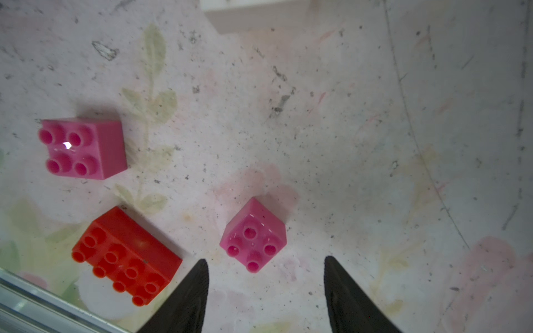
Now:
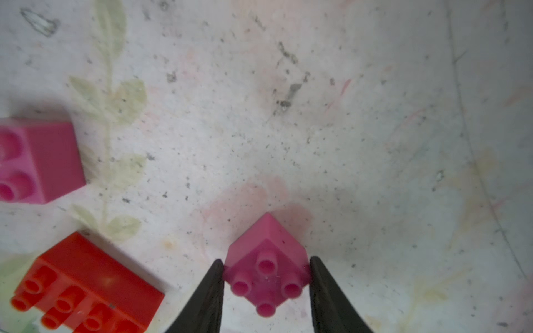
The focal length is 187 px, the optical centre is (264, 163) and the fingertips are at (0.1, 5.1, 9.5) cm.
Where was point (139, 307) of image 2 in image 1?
[164, 266]
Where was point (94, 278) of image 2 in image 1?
[132, 240]
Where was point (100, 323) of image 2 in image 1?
[137, 273]
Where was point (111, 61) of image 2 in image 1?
[153, 78]
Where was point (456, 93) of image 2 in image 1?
[402, 103]
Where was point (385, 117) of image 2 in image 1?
[351, 120]
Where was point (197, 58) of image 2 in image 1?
[215, 76]
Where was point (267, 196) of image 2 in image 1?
[265, 179]
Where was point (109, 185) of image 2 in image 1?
[144, 169]
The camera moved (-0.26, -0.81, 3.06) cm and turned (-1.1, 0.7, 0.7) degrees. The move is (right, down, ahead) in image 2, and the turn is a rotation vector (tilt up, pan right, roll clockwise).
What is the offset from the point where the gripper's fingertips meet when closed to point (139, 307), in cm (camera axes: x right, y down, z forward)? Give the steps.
In image 1: (164, 266)
Lens distortion: small
With the camera's turn undone = (164, 266) rotated by (1.1, -0.7, -0.7) degrees = (163, 263)
Shift in y = 263 - 307 = -44 px
Pixels from centre = 263 - 163 = 100 px
Depth = (focal length · move down - pixels from centre · move ahead) / shift = (187 · (-0.81) - 100 · 3.06) / (-44) = (-151.47 - 306) / (-44) = -457.47 / (-44) = 10.4 cm
Right of the camera ≈ -7.0 cm
Down from the camera ≈ 7.5 cm
From the fingertips = (right, down, depth) - fingertips = (-7.0, 7.5, 10.4) - (0.1, 5.1, 9.5) = (-7.1, 2.4, 0.9) cm
Between the fingers? no
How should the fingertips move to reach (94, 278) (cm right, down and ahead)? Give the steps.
In image 1: (132, 240)
Lens distortion: small
With the camera's turn undone = (132, 240) rotated by (1.1, -0.7, -0.7) degrees = (131, 238)
Shift in y = 238 - 278 = -40 px
Pixels from centre = 238 - 163 = 75 px
Depth = (focal length · move down - pixels from centre · move ahead) / shift = (187 · (-0.81) - 75 · 3.06) / (-40) = (-151.47 - 229.5) / (-40) = -380.97 / (-40) = 9.5 cm
Right of the camera ≈ -8.7 cm
Down from the camera ≈ 5.5 cm
From the fingertips = (right, down, depth) - fingertips = (-8.7, 5.5, 9.5) - (0.1, 5.1, 9.5) = (-8.8, 0.4, 0.0) cm
Between the fingers? no
